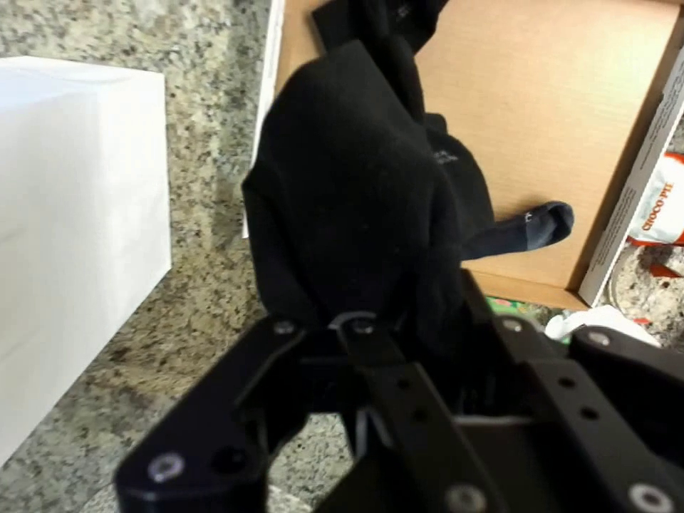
Need the farther of the bag near 58,214 and the held socks near 343,192 from the camera. The bag.
The point at 222,412 closer than the point at 97,444? True or false? True.
Of the point at 363,291 and the point at 140,257, which lies nearer to the camera? The point at 363,291.
Check whether the distance from the camera to the point at 259,201 is below 7 cm. True or false? False.
Give the depth of the point at 206,83 relative to the camera. ~55.2 cm.
Give me the range from the camera to the point at 677,177. ~53.7 cm.
Distance between the bag near 58,214 and the held socks near 343,192 please ~31.7 cm.
How far does the point at 97,444 sit from the point at 140,257? ~24.1 cm.
